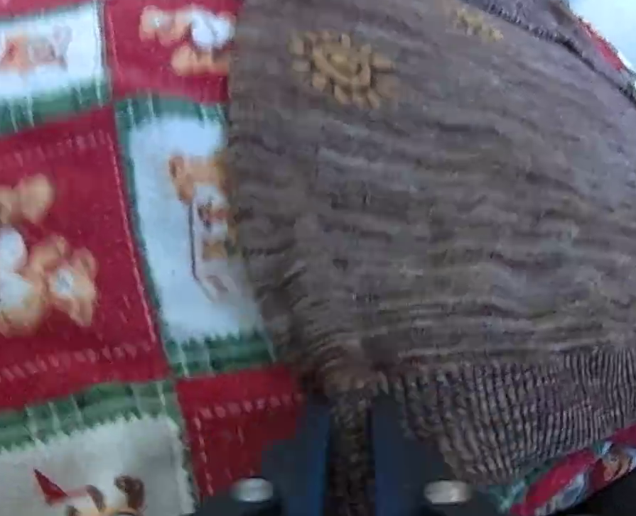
<question>Estimate the true distance between the brown sweater located at (450, 184) and the spot at pixel (269, 99). Answer in m. Number only.</question>
<answer>0.075</answer>
<question>Estimate the true distance between the spot at pixel (127, 123) and the spot at pixel (433, 198). Answer in m. Number only.</question>
<answer>0.110</answer>
<question>Estimate the true distance between the spot at pixel (63, 510) and the spot at pixel (144, 512). Answer in m. Number only.</question>
<answer>0.021</answer>
<question>Estimate the true distance between the spot at pixel (549, 253) and the spot at pixel (136, 352). Answer in m. Number only.</question>
<answer>0.160</answer>
<question>what depth is the spot at pixel (269, 99) at
Answer in m. Number only.</question>
<answer>0.151</answer>
<question>distance from camera to the brown sweater located at (450, 184) in m? Number only.</question>
<answer>0.160</answer>
<question>What is the distance between the camera and the spot at pixel (136, 352) in m? Number only.</question>
<answer>0.101</answer>
